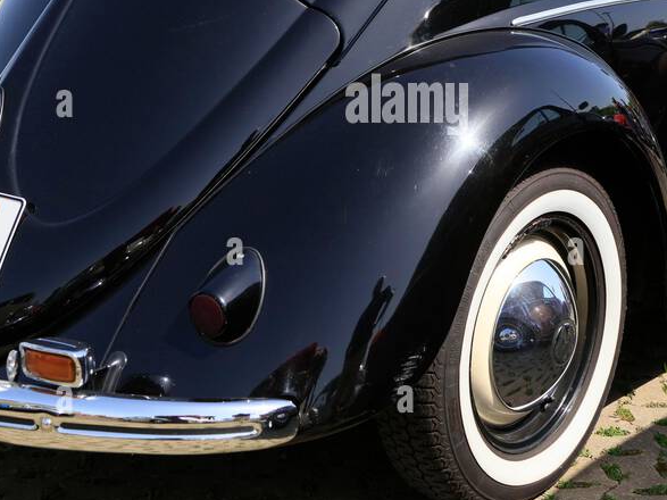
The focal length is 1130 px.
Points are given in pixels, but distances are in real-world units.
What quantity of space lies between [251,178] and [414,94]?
430mm

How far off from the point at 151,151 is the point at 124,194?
12 centimetres

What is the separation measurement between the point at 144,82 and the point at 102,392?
731 mm

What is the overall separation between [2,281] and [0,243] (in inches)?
3.8

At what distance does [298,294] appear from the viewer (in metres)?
2.37

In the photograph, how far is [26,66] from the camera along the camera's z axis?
2844mm

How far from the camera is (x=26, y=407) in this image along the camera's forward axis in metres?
2.27

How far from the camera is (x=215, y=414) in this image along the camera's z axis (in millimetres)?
2248

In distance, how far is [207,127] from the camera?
2539 millimetres

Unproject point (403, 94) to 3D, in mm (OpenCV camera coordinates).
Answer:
(163, -359, 2593)

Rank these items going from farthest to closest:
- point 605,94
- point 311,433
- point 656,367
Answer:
point 656,367 > point 605,94 > point 311,433

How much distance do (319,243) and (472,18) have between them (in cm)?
79

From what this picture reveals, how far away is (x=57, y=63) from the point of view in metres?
2.79

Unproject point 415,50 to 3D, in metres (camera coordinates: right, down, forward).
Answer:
(0.20, -0.48, 2.69)

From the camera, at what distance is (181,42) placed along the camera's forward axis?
267 centimetres

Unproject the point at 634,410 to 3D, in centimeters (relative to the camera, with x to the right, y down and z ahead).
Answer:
(95, 50, 355)

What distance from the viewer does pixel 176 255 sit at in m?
2.45

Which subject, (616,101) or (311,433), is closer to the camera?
(311,433)

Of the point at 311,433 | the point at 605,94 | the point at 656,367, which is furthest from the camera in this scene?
the point at 656,367

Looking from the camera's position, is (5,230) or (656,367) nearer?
(5,230)

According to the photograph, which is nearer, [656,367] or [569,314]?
[569,314]

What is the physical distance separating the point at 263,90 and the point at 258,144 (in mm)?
131

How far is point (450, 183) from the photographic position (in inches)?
98.7
